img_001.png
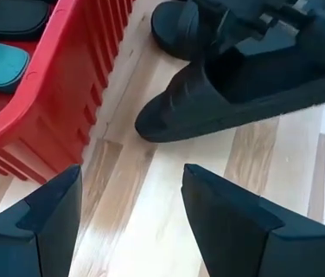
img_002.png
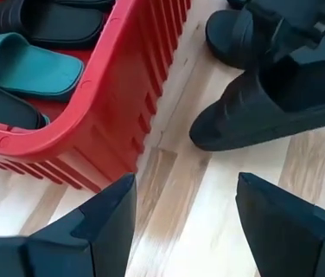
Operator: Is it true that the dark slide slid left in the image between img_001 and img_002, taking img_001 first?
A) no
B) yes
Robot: A) no
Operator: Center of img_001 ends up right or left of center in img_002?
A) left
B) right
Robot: B) right
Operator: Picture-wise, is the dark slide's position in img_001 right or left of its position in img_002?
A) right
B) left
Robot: B) left
